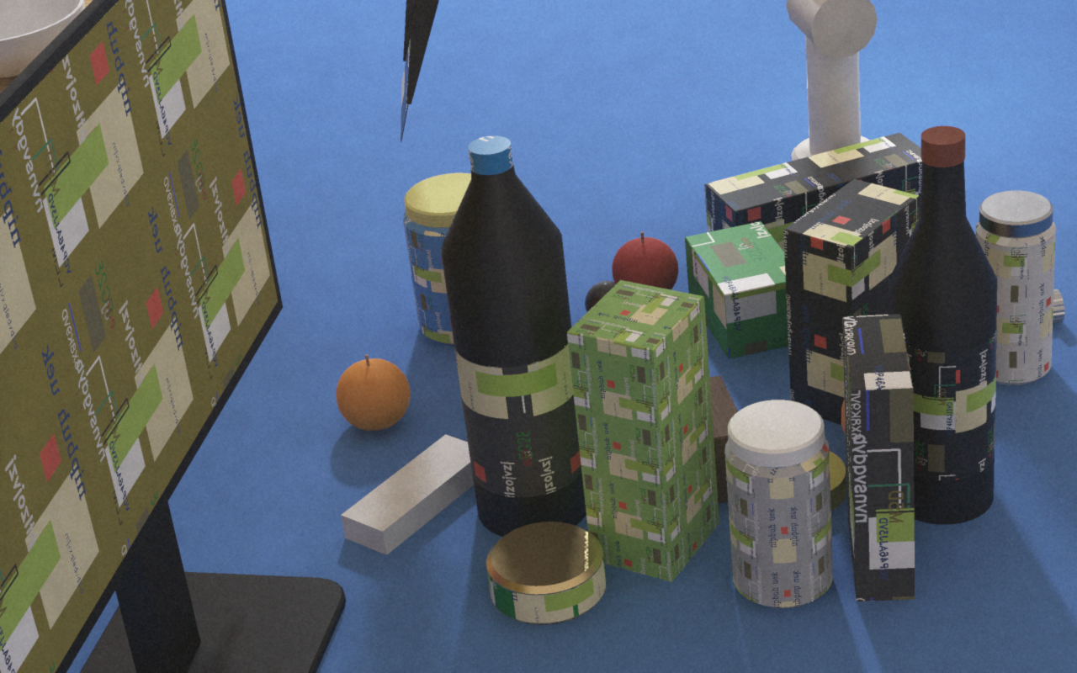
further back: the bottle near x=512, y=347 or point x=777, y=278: Point x=777, y=278
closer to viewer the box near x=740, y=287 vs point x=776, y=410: Point x=776, y=410
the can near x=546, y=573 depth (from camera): 1.45 m
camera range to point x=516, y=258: 1.43 m
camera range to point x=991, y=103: 2.13 m
